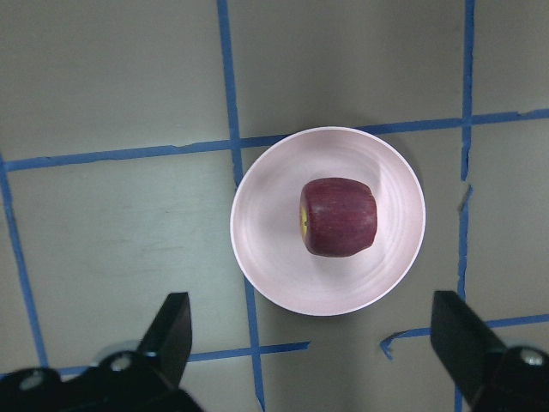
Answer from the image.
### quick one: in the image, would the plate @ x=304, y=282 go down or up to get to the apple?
up

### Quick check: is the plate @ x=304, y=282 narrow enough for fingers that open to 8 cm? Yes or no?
No

